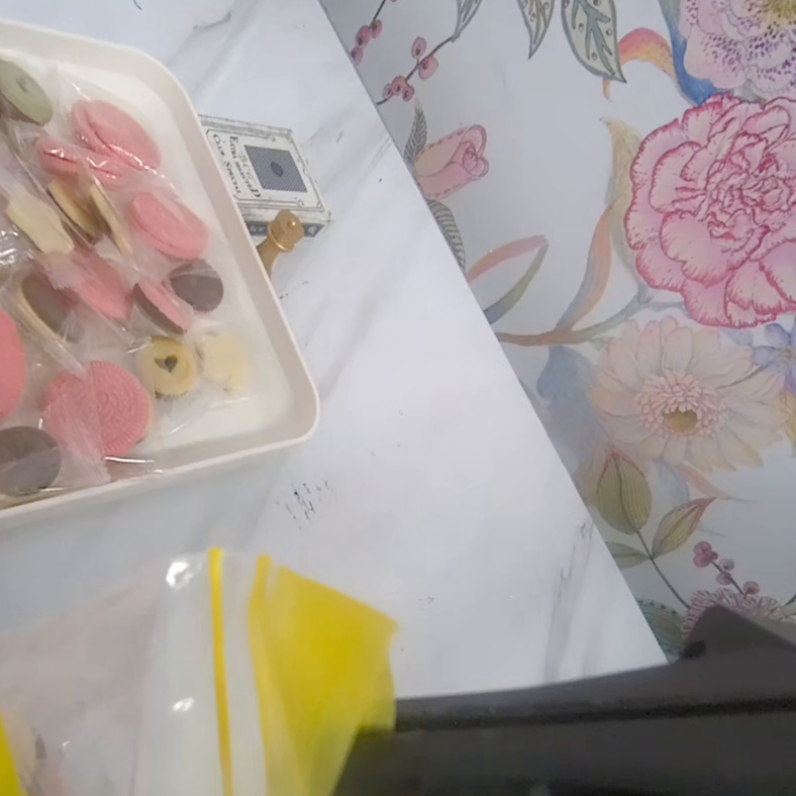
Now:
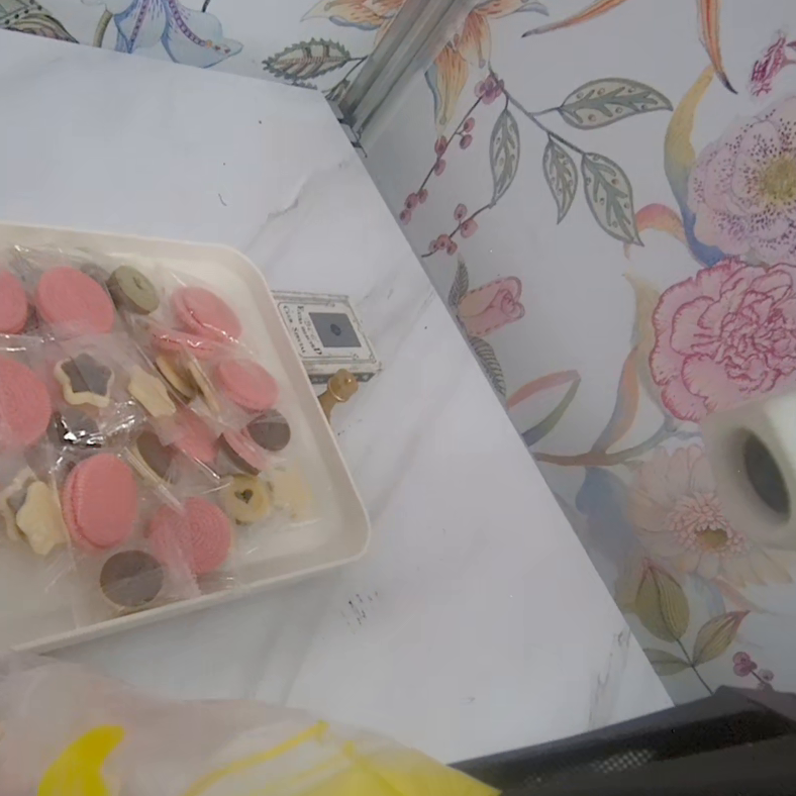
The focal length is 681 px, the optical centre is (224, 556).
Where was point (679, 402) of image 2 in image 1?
[655, 268]
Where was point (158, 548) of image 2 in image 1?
[55, 423]
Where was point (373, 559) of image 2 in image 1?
[321, 443]
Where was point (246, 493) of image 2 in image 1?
[170, 360]
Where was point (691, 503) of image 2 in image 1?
[661, 383]
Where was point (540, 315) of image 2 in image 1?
[506, 171]
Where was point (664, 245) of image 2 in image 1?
[648, 80]
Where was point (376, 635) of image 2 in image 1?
[325, 531]
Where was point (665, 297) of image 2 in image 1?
[646, 144]
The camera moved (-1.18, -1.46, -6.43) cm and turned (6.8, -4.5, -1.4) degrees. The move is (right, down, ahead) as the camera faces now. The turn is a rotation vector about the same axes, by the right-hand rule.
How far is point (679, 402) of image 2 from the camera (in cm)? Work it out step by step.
In image 1: (655, 268)
Lens distortion: small, but non-square pixels can throw off triangulation
Estimated depth ≈ 58.3 cm
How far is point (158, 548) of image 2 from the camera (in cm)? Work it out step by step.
In image 1: (55, 423)
Lens distortion: small, but non-square pixels can throw off triangulation
Estimated depth ≈ 34.1 cm
